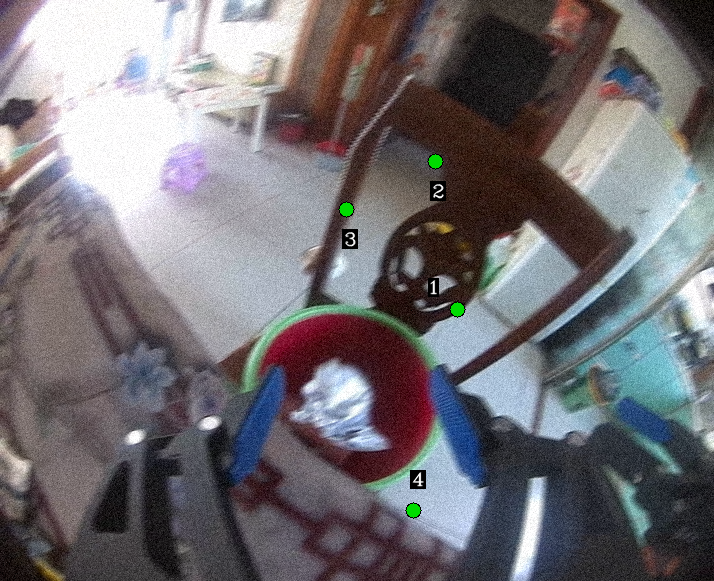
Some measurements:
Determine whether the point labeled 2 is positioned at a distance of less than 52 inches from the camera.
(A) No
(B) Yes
A

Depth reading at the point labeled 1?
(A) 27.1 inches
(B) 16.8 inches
B

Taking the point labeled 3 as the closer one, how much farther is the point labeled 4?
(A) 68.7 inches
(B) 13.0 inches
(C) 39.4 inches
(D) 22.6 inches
B

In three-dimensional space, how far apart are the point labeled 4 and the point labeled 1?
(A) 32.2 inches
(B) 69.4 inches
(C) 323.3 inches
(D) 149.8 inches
A

